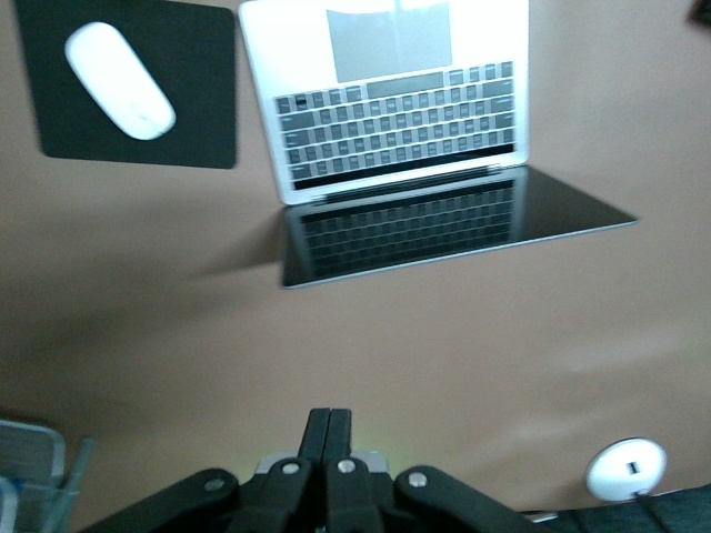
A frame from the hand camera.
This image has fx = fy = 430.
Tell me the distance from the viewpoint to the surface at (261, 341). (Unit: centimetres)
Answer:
58 cm
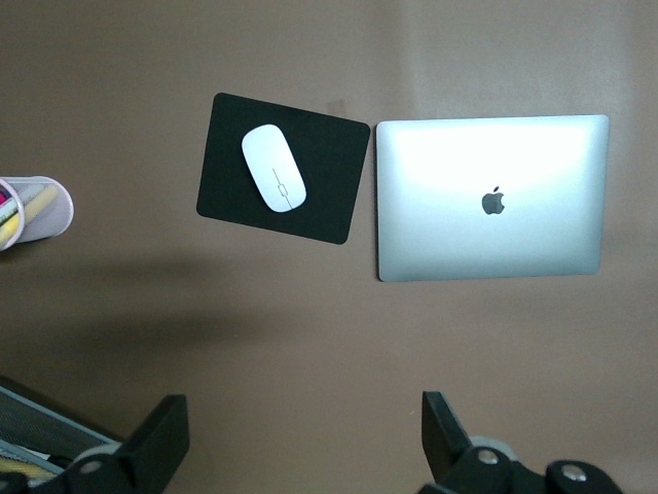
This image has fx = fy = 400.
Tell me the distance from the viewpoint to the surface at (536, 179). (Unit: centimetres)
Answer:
52 cm
